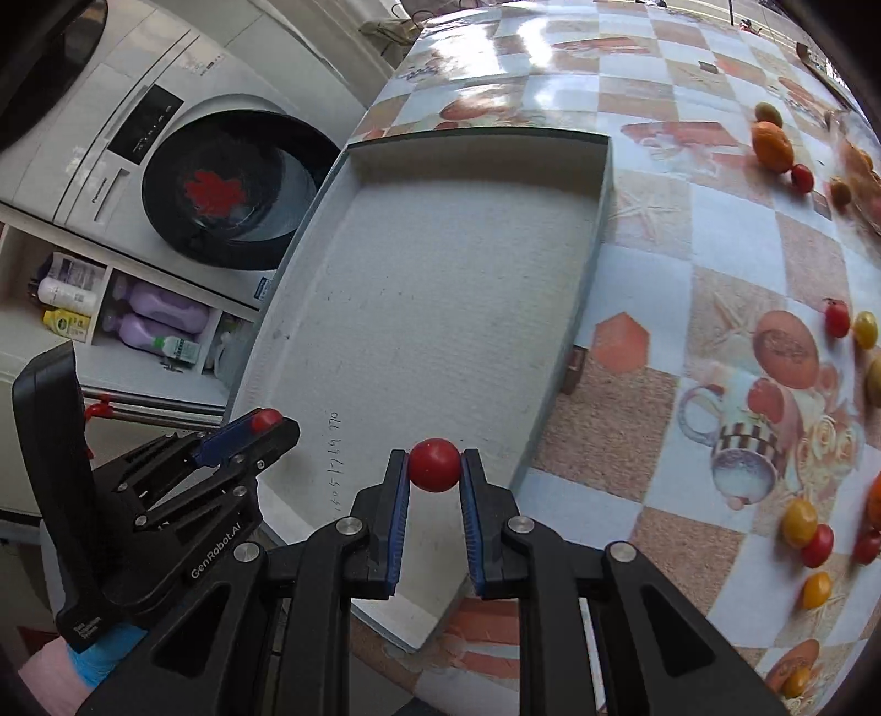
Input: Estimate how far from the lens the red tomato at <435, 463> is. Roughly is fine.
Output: That's 11 centimeters.
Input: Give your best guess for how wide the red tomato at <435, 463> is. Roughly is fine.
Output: Around 2 centimeters, I'd say.
